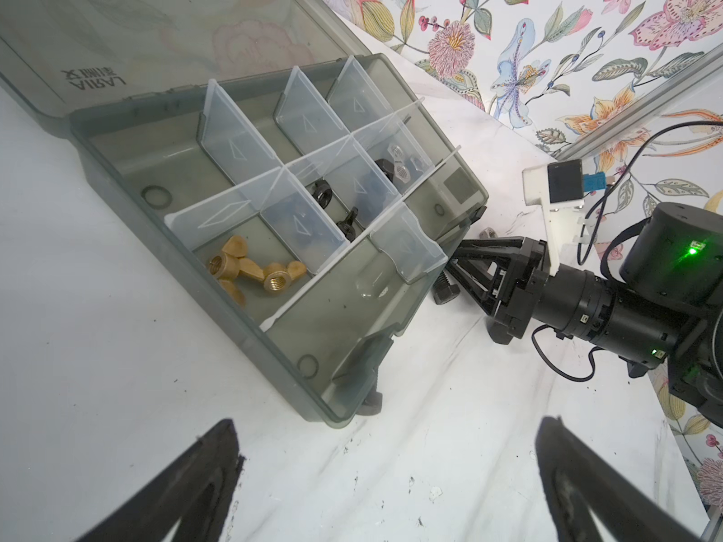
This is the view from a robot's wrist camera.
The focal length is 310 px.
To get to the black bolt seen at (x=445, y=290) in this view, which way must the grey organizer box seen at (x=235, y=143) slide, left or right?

right

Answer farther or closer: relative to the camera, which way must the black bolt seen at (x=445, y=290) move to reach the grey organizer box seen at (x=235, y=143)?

closer

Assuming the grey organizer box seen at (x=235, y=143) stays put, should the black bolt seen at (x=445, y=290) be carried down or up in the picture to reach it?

up

